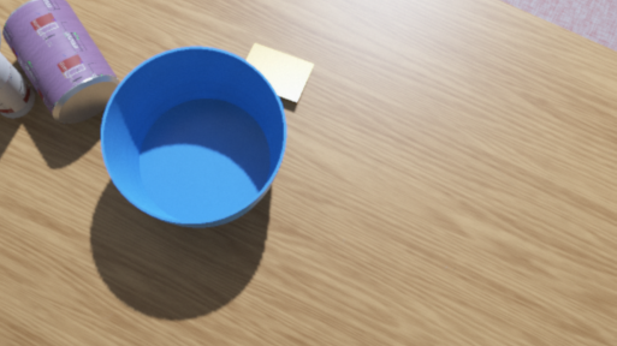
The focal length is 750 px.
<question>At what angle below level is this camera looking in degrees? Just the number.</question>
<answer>75</answer>
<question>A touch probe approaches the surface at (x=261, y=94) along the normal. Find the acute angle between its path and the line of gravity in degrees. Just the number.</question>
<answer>81</answer>
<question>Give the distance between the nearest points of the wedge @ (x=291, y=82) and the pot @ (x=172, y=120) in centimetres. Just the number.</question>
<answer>2</answer>
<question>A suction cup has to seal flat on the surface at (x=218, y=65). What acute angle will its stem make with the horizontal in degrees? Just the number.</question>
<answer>8</answer>
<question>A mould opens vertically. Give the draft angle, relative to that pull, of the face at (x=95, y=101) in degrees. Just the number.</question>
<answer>0</answer>
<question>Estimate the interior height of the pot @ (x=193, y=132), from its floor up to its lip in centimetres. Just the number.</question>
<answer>9</answer>
